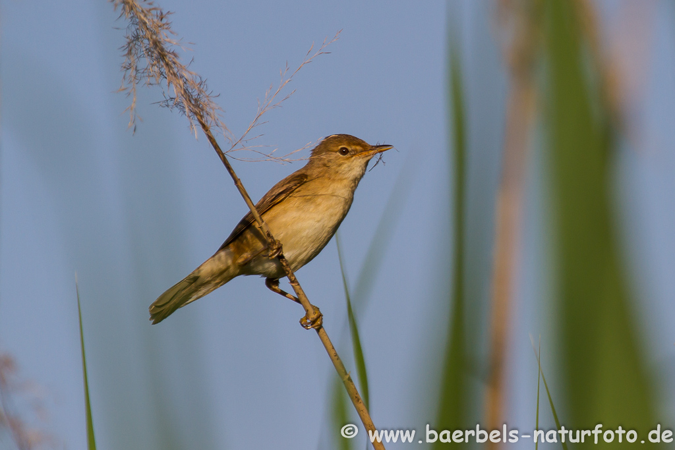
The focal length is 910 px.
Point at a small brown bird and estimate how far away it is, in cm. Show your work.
Position in the image: (285, 219)
Opposite edges: (153, 322), (391, 146)
Size in pixels = sqrt((391 - 153)^2 + (322 - 146)^2) = 296 px
Real size ≈ 12.5 cm
Distance = focal length * real size / size in pixels = 910 * 12.5 / 296 = 38.4 cm
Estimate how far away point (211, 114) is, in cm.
25.7
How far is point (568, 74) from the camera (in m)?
0.192
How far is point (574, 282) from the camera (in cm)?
18.9
